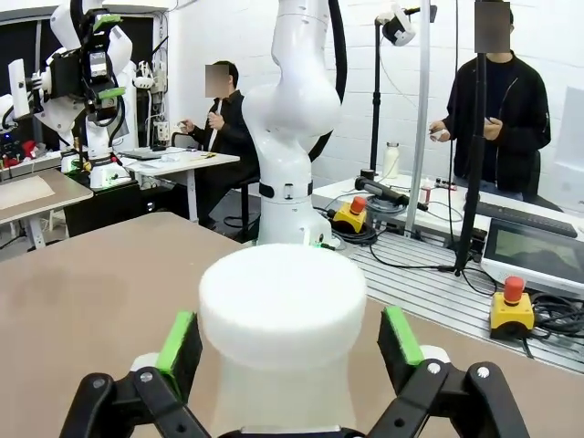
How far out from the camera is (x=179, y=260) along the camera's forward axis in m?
0.476

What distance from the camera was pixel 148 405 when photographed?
0.081 meters

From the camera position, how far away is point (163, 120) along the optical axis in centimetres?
438.2

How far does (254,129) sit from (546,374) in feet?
2.162

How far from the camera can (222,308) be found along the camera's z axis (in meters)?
0.087

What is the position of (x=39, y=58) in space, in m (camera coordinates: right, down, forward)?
(-3.189, -2.102, 2.910)

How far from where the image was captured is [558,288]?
0.531 meters

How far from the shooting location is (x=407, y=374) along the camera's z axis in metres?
0.101

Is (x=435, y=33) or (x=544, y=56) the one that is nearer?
(x=544, y=56)

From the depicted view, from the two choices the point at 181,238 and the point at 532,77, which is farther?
the point at 532,77

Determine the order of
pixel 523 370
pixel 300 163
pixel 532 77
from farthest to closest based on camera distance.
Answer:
pixel 532 77, pixel 300 163, pixel 523 370

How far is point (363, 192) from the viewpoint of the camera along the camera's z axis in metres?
1.107

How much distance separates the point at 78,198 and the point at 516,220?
1.694 meters

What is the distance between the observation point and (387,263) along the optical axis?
757mm

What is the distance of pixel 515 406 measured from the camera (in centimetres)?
7.0

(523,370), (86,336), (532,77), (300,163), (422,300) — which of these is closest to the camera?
(523,370)

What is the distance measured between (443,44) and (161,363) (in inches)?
104.09

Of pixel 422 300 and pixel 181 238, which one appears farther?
pixel 422 300

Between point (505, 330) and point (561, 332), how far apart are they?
126 mm

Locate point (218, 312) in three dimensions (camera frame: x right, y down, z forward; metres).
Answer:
(-0.020, 0.024, 0.087)

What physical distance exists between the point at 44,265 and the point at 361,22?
9.277ft

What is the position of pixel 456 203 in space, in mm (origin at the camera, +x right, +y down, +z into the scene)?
(588, -73, 1072)

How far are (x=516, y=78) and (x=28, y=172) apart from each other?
398.8cm
